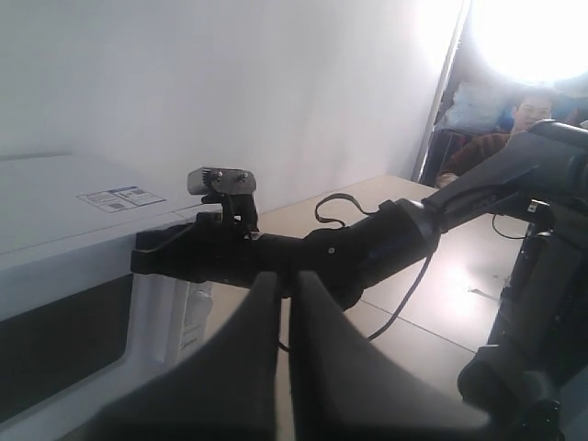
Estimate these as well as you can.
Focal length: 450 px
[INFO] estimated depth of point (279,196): 1.41 m
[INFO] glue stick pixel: Can't see any glue stick
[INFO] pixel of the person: (528,114)
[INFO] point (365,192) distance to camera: 1.85 m
